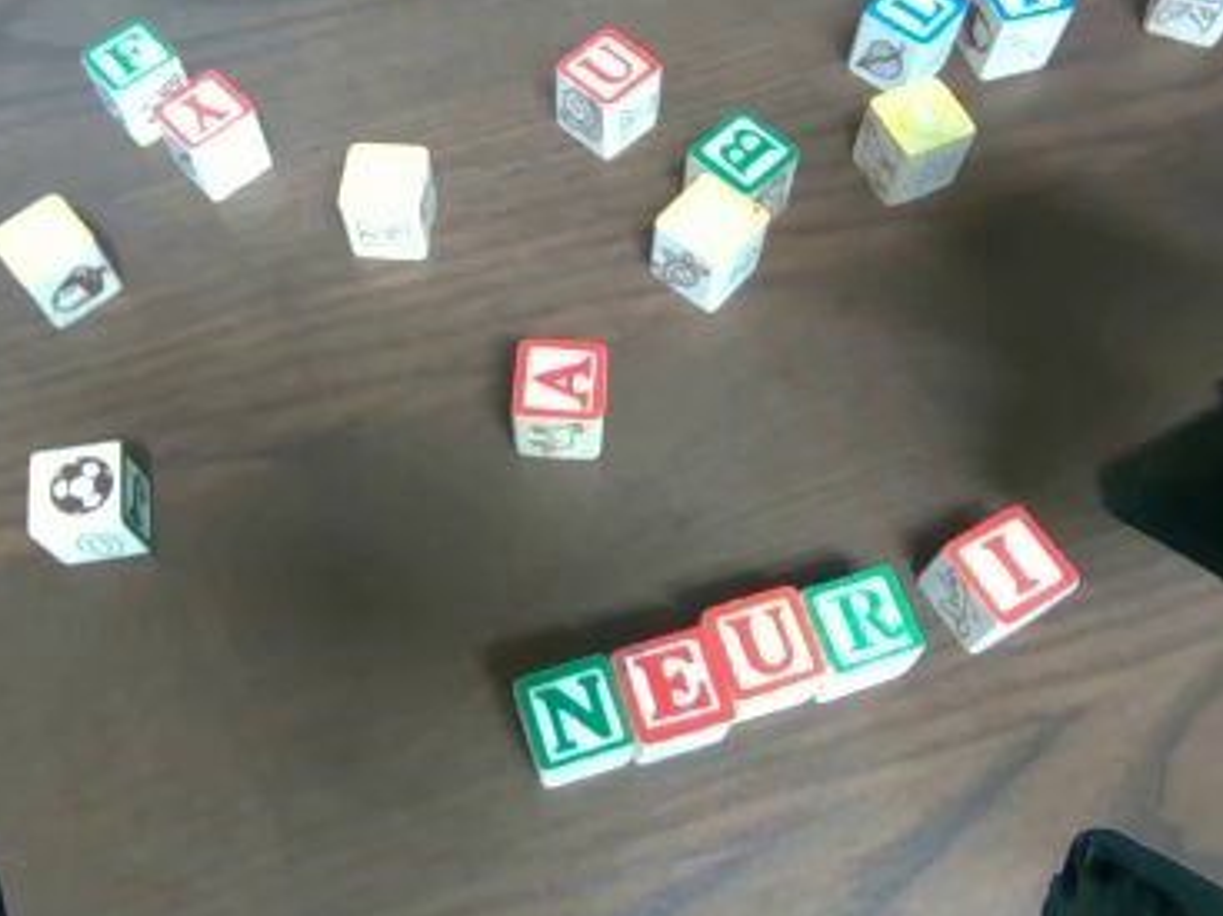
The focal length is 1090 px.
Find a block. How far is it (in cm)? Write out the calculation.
Position in the image: (998, 577)
Edge pixels: (943, 619), (1047, 541)
Size in pixels = √((1047 - 943)² + (619 - 541)²) = 130 px
True size ≈ 3.9 cm
Distance from the camera = focal length × true size / size in pixels = 1090 × 3.9 / 130 = 32.7 cm
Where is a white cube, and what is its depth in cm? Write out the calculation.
Position in the image: (911, 14)
Edge pixels: (866, 15), (948, 52)
Size in pixels = √((948 - 866)² + (52 - 15)²) = 90 px
True size ≈ 3.5 cm
Distance from the camera = focal length × true size / size in pixels = 1090 × 3.5 / 90 = 42.4 cm
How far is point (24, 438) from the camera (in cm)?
39.2
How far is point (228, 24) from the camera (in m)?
0.468
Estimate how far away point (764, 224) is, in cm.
37.8
